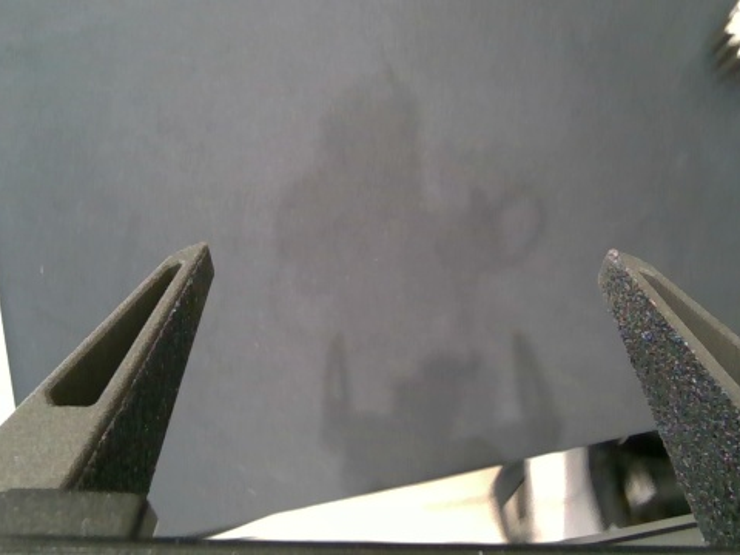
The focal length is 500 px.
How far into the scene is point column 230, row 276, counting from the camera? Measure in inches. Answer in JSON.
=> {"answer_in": 12.6}
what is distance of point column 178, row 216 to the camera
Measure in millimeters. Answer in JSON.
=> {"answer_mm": 329}
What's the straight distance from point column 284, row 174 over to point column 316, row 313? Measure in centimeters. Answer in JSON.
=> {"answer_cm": 9.2}
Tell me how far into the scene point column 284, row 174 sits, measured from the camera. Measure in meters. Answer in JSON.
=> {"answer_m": 0.323}
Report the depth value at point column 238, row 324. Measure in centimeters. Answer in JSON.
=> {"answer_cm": 31.5}
